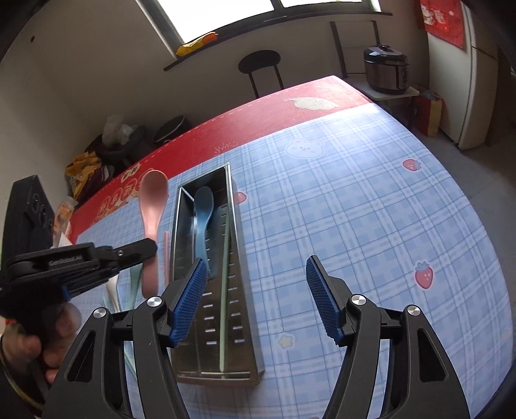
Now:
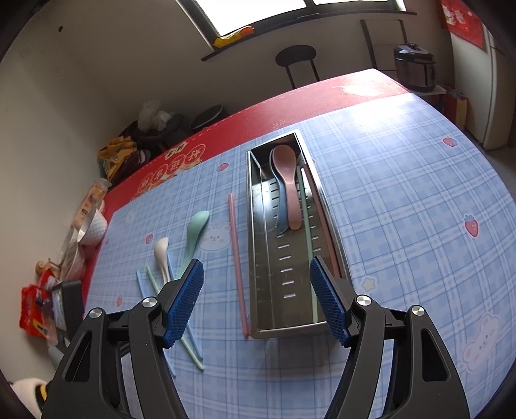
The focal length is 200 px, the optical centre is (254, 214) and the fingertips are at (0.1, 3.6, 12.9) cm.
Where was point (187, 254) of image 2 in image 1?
[132, 290]
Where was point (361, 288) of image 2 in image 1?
[277, 344]
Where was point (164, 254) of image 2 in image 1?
[114, 288]
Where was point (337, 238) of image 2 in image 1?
[247, 293]
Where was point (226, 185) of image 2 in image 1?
[165, 220]
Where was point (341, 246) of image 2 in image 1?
[252, 302]
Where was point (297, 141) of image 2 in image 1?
[226, 176]
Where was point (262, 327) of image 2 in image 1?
[189, 370]
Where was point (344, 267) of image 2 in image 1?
[251, 324]
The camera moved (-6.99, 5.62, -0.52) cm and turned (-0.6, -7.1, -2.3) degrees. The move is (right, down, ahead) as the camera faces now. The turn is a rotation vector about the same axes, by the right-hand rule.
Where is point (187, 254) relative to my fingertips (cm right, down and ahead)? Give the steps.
Match in image 1: (132, 290)
Lens distortion: too large to triangulate
Depth by eye ≈ 30.6 cm
Right of the camera ≈ -10.9 cm
Down from the camera ≈ 6.5 cm
From the fingertips = (right, down, depth) − fingertips = (-10.9, 6.5, 30.6) − (0.1, 3.6, 12.9) = (-11.0, 2.9, 17.7) cm
Would the fingertips close on that exact spot? no
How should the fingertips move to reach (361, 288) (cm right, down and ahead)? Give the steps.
Match in image 1: (277, 344)
Lens distortion: too large to triangulate
Depth by eye ≈ 17.3 cm
Right of the camera ≈ 11.0 cm
Down from the camera ≈ 7.6 cm
From the fingertips = (right, down, depth) − fingertips = (11.0, 7.6, 17.3) − (0.1, 3.6, 12.9) = (10.9, 4.0, 4.4) cm
Would the fingertips close on that exact spot? no
